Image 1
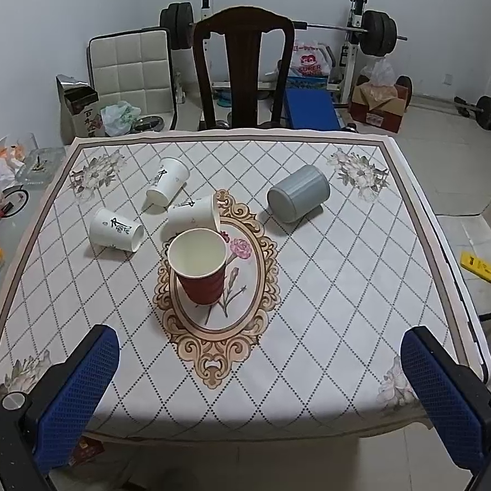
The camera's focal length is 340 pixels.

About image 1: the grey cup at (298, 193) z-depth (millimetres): 621
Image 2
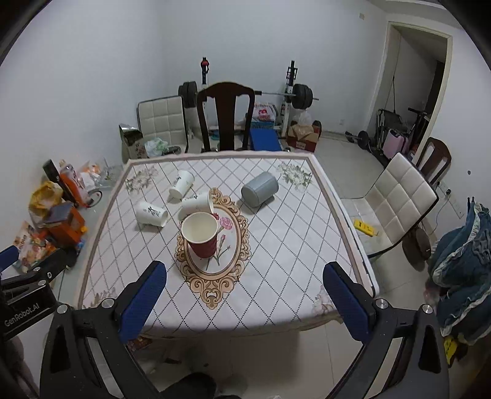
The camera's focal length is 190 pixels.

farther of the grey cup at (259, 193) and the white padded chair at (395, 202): white padded chair
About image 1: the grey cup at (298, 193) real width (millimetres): 81
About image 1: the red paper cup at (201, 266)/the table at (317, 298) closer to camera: red paper cup
